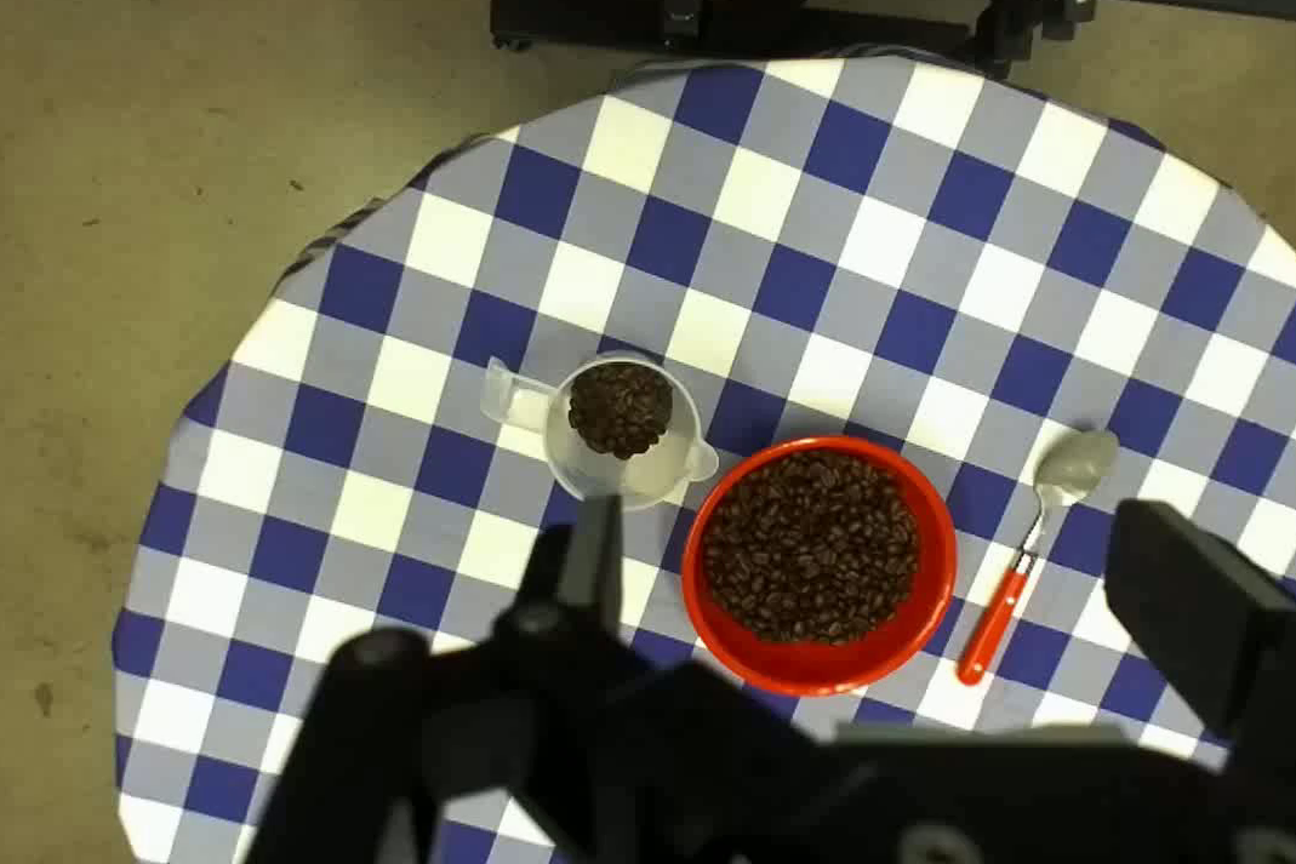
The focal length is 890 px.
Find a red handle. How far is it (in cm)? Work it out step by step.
Location: (976, 659)
Opposite edges: (963, 683), (1021, 572)
Size in the image = sqrt((1021 - 963)^2 + (683 - 572)^2) = 125 px
Physical size: about 8.5 cm
Depth = focal length * physical size / size in the image = 890 * 8.5 / 125 = 60.5 cm
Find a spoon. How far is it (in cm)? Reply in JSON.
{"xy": [1073, 465], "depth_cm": 57.3}
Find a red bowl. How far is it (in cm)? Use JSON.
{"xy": [793, 668], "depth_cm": 55.7}
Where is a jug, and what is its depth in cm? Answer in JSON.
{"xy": [524, 401], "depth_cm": 54.4}
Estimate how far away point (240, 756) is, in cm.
58.8
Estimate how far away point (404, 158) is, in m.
1.226
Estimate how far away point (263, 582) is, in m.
0.564
